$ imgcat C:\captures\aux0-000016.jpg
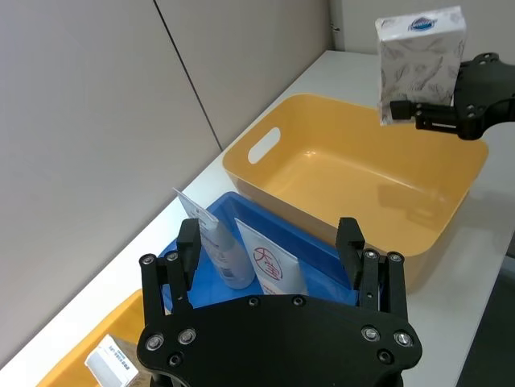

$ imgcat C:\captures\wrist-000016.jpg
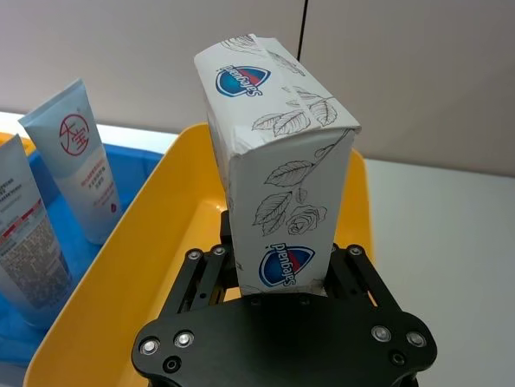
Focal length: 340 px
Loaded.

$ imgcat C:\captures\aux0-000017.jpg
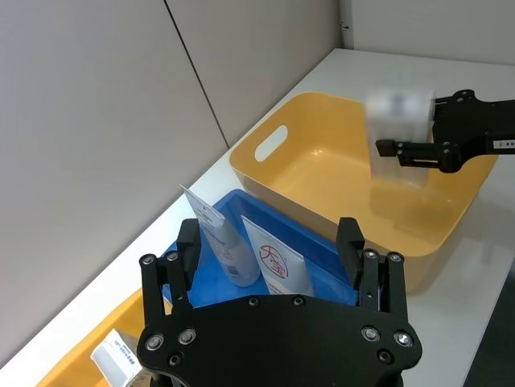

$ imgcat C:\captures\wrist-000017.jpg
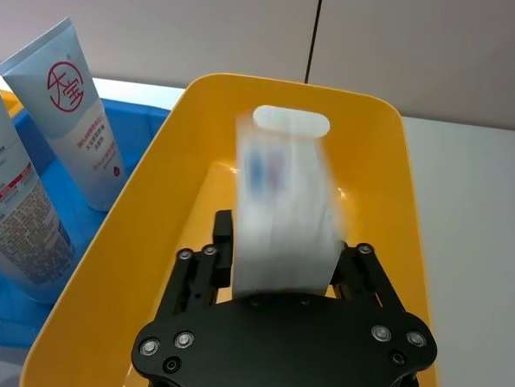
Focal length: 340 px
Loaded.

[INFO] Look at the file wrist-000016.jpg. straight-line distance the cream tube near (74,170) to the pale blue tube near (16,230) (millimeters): 79
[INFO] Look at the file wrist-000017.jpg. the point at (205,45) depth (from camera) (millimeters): 456
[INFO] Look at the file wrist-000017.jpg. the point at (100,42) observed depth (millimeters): 472
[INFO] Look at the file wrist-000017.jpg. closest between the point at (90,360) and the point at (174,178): point at (90,360)
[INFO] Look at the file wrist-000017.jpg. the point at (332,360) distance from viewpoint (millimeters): 100
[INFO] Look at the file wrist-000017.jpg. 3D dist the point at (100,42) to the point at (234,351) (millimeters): 498
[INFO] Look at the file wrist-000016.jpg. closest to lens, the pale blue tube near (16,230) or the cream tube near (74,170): pale blue tube
